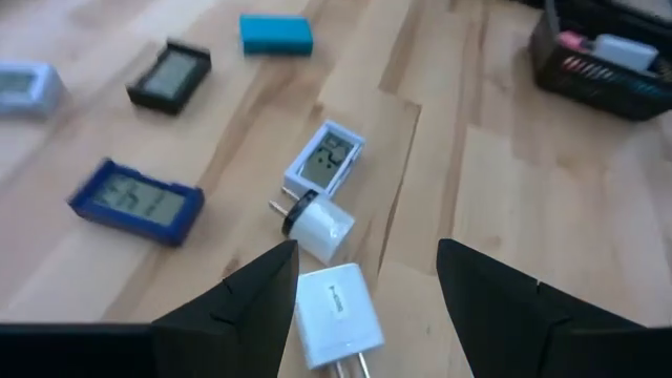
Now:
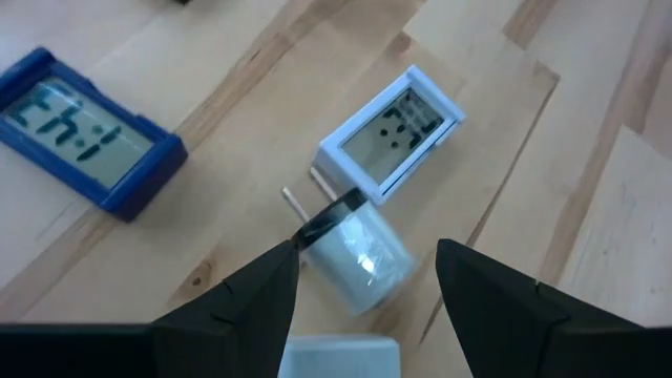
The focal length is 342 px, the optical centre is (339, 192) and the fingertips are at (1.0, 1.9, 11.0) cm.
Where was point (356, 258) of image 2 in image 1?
[322, 225]
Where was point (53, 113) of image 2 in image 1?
[121, 193]
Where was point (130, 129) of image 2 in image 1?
[169, 192]
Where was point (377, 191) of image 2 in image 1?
[325, 191]
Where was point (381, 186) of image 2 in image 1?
[327, 188]
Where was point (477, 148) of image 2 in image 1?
[381, 157]
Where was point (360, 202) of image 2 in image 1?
[315, 194]
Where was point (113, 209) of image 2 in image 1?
[171, 238]
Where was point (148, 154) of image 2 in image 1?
[184, 203]
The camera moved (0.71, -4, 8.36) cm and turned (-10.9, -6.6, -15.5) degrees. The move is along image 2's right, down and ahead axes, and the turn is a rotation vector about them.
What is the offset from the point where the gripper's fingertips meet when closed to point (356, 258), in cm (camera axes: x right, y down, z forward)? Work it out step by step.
Match in image 1: (322, 225)
Lens distortion: small
Corrected for the turn = (322, 225) rotated by (10.9, 6.6, 15.5) degrees = (362, 160)
Shift in y = 160 - 258 = -98 px
Pixels from centre = 160 - 192 = -32 px
Depth = (focal length · move down - pixels from centre · move ahead) / shift = (342 · (-4) - (-32) · 8.36) / (-98) = (-1368 - (-267.52)) / (-98) = -1100.48 / (-98) = 11.2 cm
Right of the camera = (x - centre x) · depth / focal length = (356 - 339) · 11.2 / 342 = 0.6 cm
Down from the camera = (y - centre y) · depth / focal length = (258 - 192) · 11.2 / 342 = 2.2 cm
From the fingertips = (right, down, depth) - fingertips = (0.6, 2.2, 11.2) - (1.0, 1.9, 11.0) = (-0.4, 0.3, 0.2) cm
Would closing now pinch that exact spot? yes
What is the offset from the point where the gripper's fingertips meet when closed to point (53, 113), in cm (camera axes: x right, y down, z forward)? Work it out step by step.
Match in image 1: (121, 193)
Lens distortion: small
Corrected for the turn = (121, 193) rotated by (10.9, 6.6, 15.5) degrees = (182, 78)
Shift in x = 182 - 53 = 129 px
Pixels from centre = 182 - 339 = -157 px
Depth = (focal length · move right - pixels from centre · move ahead) / shift = (342 · 0.71 - (-157) · 8.36) / 129 = (242.82 - (-1312.52)) / 129 = 1555.34 / 129 = 12.1 cm
Right of the camera ≈ -10.3 cm
Down from the camera ≈ -2.8 cm
From the fingertips = (right, down, depth) - fingertips = (-10.3, -2.8, 12.1) - (1.0, 1.9, 11.0) = (-11.3, -4.7, 1.1) cm
Would closing now pinch that exact spot? no
